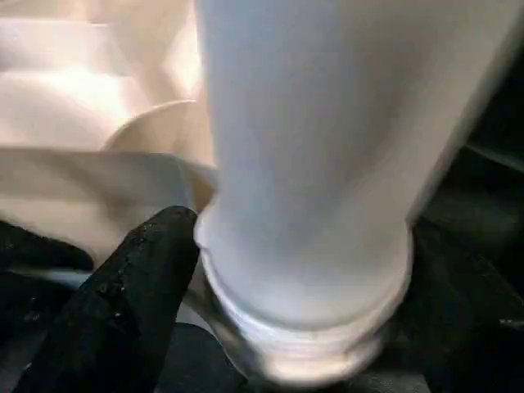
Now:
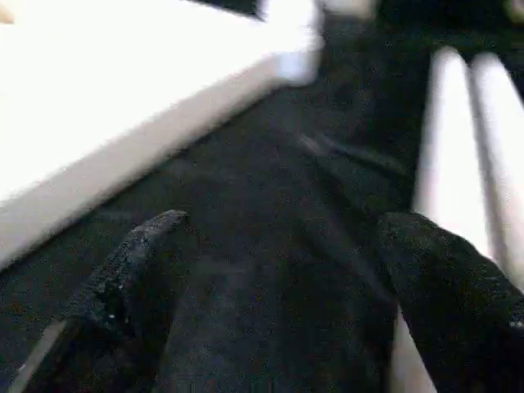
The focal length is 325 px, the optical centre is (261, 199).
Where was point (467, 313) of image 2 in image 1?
on the gripper
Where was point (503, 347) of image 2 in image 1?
on the gripper
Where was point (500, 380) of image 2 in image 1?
on the gripper
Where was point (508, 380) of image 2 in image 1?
on the gripper
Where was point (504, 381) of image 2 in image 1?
on the gripper
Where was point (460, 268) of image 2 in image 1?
on the gripper
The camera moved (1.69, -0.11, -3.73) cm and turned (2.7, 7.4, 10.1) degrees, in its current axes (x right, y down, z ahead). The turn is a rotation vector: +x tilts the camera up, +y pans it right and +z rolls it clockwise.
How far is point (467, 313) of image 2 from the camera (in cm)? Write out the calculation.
Match in image 1: it moves with the camera, so can't triangulate
Estimated depth: about 6.1 cm
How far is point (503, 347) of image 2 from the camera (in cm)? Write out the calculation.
Match in image 1: it moves with the camera, so can't triangulate
Estimated depth: about 5.4 cm
